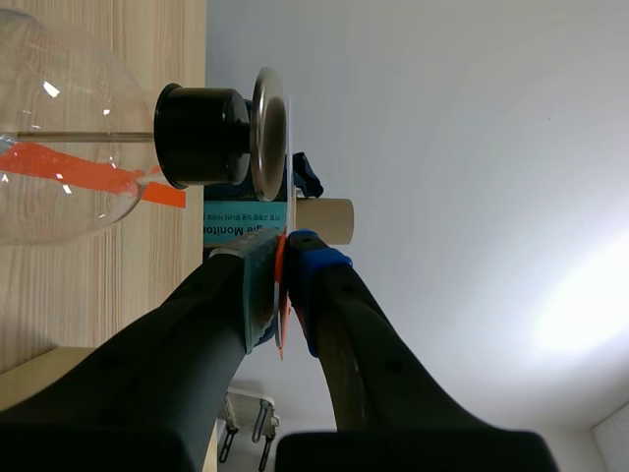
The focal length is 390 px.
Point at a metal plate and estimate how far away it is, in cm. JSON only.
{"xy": [267, 147], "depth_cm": 13.3}
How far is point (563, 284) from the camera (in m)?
1.361
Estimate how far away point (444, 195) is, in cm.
114.3
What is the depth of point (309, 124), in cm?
102.6
